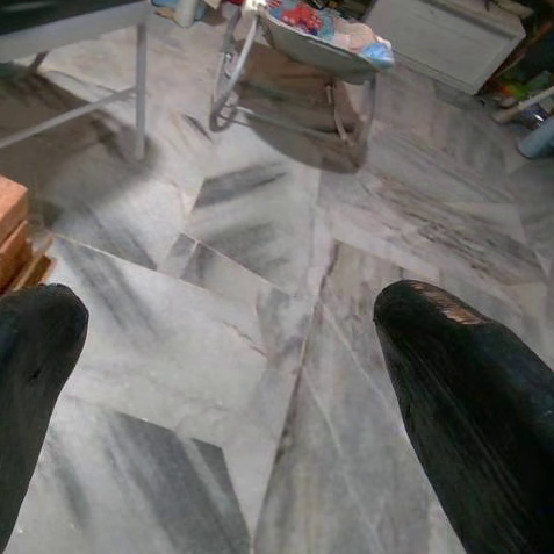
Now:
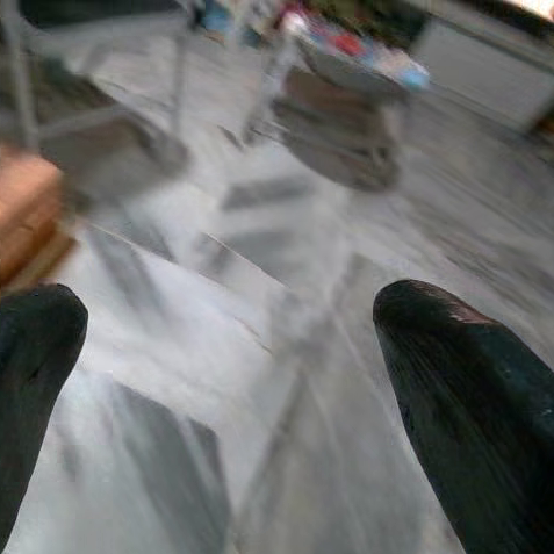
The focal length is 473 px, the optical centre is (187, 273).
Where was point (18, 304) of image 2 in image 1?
on the gripper
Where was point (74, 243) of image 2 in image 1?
[48, 261]
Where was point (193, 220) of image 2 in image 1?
[169, 221]
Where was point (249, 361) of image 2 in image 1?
[245, 369]
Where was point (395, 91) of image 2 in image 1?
[362, 67]
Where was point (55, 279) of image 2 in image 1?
hidden
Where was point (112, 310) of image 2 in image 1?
[98, 330]
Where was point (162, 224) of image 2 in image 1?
[138, 229]
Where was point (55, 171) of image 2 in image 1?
[19, 188]
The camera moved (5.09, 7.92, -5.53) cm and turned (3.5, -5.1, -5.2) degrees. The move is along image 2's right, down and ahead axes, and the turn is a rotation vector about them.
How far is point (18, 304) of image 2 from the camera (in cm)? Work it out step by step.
Same point in image 1: it moves with the camera, so can't triangulate
Estimated depth ≈ 7.8 cm
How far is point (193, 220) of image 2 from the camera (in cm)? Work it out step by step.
Same point in image 1: (169, 221)
Lens distortion: small
With the camera's turn undone = (169, 221) rotated by (-3.5, 5.1, 5.2) degrees = (215, 251)
Disparity in y = 251 - 220 = 31 px
Pixels from centre = 251 - 273 = -22 px
Depth = (focal length × move down - pixels from centre × move ahead) / disparity = (473 × 7.92 - (-22) × (-5.53)) / 31 = (3746.16 - 121.66) / 31 = 3624.5 / 31 = 116.9 cm
